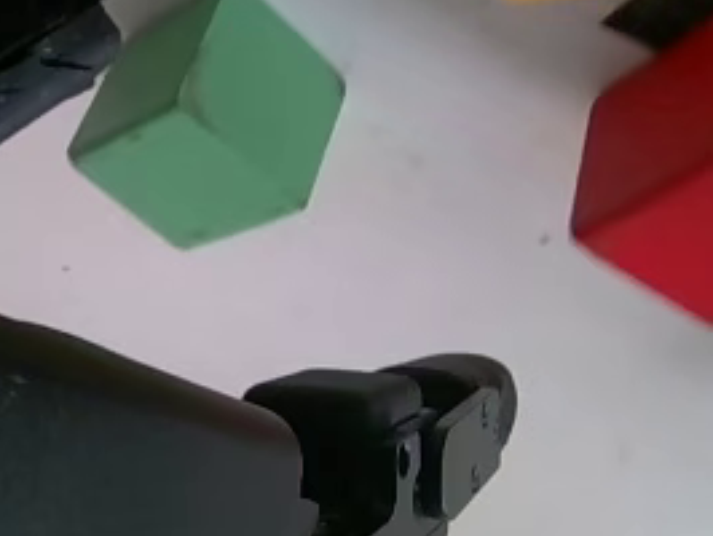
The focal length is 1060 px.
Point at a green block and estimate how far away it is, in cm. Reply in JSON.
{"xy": [205, 132], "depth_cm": 25.1}
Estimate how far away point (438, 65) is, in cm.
27.5
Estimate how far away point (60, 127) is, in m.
0.345
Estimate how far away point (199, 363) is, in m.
0.440
